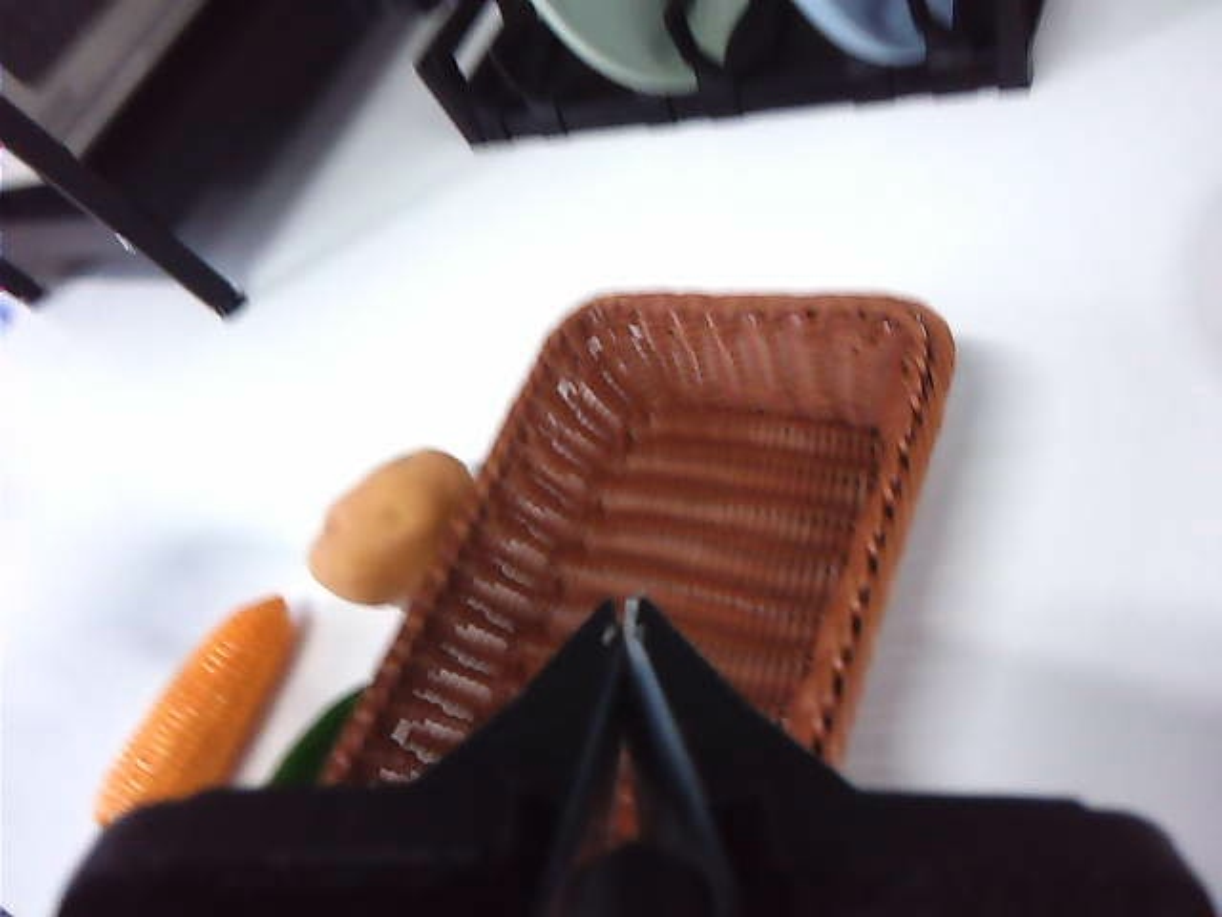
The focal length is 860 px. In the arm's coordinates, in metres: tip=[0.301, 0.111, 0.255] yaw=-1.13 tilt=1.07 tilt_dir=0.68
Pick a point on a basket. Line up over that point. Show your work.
Basket: pixel (715, 457)
Spot straight below the gripper: (874, 899)
Error right in the image ~ -0.041 m
Error up in the image ~ 0.190 m
Image right, in the arm's axes = (cos(yaw), sin(yaw)) = (cos(-1.13), sin(-1.13)) = (0.427, -0.904)
Image up, in the arm's axes = (-sin(yaw), cos(yaw)) = (0.904, 0.427)
Move = error right * image right + error up * image up = -0.041 * (0.427, -0.904) + 0.190 * (0.904, 0.427) = (0.154, 0.118) m
Goal = tip + move = (0.301, 0.111) + (0.154, 0.118) = (0.455, 0.229) m
Length of the move = sqrt(0.154**2 + 0.118**2) = 0.194 m
Lined up before the move (within 0.02 m)? 0.194 >= 0.02, so no
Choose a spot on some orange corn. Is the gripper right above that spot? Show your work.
Orange corn: pixel (184, 749)
Spot straight below the gripper: (874, 899)
Error right in the image ~ -0.319 m
Error up in the image ~ 0.080 m
Image right, in the arm's axes = (cos(yaw), sin(yaw)) = (cos(-1.13), sin(-1.13)) = (0.427, -0.904)
Image up, in the arm's axes = (-sin(yaw), cos(yaw)) = (0.904, 0.427)
Move = error right * image right + error up * image up = -0.319 * (0.427, -0.904) + 0.080 * (0.904, 0.427) = (-0.064, 0.323) m
Goal = tip + move = (0.301, 0.111) + (-0.064, 0.323) = (0.237, 0.434) m
Length of the move = sqrt((-0.064)**2 + 0.323**2) = 0.329 m
Lined up (within 0.02 m)? 0.329 >= 0.02, so no
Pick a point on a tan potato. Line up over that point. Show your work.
Tan potato: pixel (375, 549)
Spot straight below the gripper: (874, 899)
Error right in the image ~ -0.189 m
Error up in the image ~ 0.142 m
Image right, in the arm's axes = (cos(yaw), sin(yaw)) = (cos(-1.13), sin(-1.13)) = (0.427, -0.904)
Image up, in the arm's axes = (-sin(yaw), cos(yaw)) = (0.904, 0.427)
Move = error right * image right + error up * image up = -0.189 * (0.427, -0.904) + 0.142 * (0.904, 0.427) = (0.048, 0.231) m
Goal = tip + move = (0.301, 0.111) + (0.048, 0.231) = (0.349, 0.342) m
Length of the move = sqrt(0.048**2 + 0.231**2) = 0.236 m
Lined up before the move (within 0.02 m)? 0.236 >= 0.02, so no
